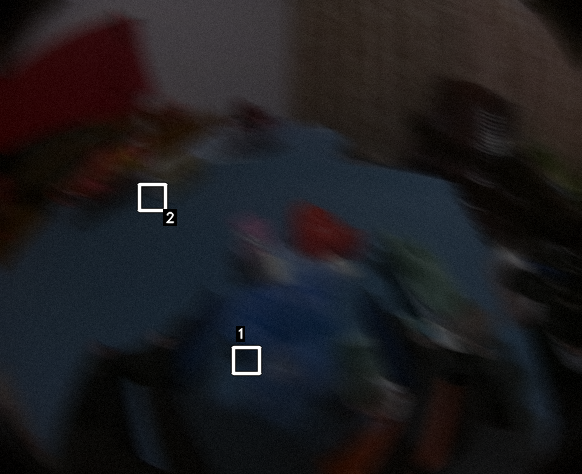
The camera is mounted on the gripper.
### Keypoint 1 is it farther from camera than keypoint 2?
No.

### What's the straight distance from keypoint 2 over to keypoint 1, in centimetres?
41.7 centimetres.

